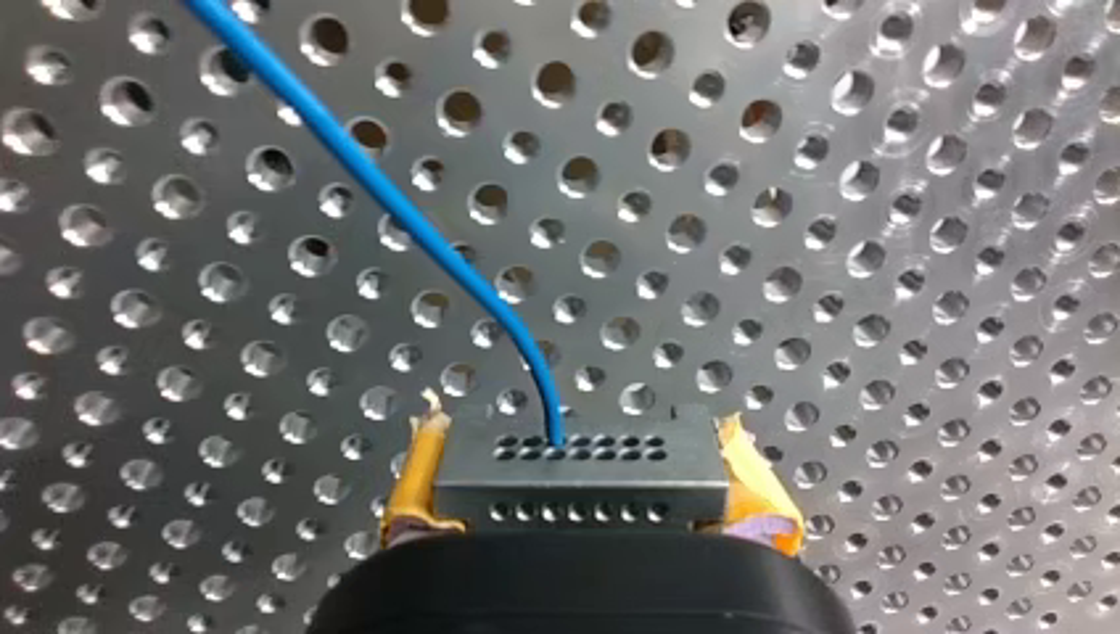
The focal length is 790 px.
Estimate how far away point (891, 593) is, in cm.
25.3
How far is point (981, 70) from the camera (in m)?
0.171
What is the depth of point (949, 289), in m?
0.197
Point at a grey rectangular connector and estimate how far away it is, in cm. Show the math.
Pixel: (635, 476)
Opposite edges: (442, 468), (722, 468)
Span in pixels = 722 - 442 = 280 px
Real span ≈ 4.0 cm
Distance = focal length × real span / span in pixels = 790 × 4.0 / 280 = 11.3 cm
